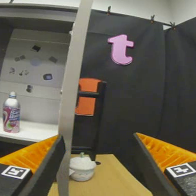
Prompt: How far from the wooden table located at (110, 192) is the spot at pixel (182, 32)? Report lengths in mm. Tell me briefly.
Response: I get 1336 millimeters.

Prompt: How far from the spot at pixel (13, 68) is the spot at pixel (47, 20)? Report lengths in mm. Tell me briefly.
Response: I get 392 millimeters.

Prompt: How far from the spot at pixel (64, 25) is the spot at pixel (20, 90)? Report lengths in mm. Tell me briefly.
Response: I get 469 millimeters.

